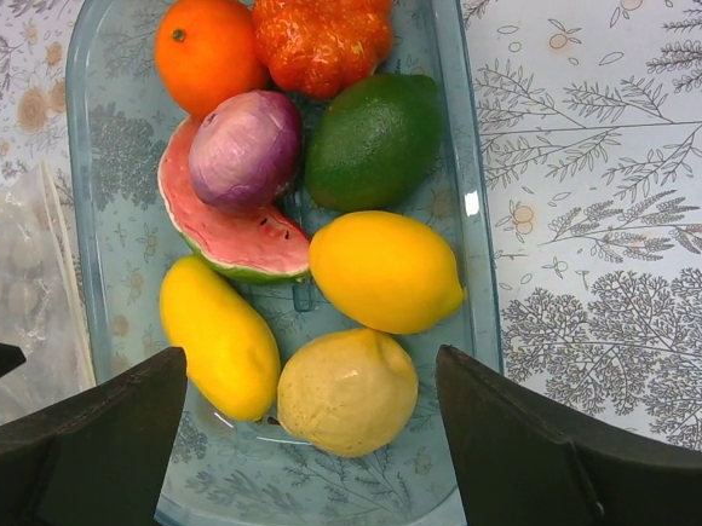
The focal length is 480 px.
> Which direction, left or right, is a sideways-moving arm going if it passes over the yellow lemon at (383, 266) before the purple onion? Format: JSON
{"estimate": "left"}
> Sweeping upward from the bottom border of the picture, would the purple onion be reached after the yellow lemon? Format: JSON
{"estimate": "yes"}
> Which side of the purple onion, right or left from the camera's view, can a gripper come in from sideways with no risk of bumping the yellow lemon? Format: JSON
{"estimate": "left"}
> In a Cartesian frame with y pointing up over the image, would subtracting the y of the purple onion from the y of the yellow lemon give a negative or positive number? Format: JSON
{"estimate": "negative"}
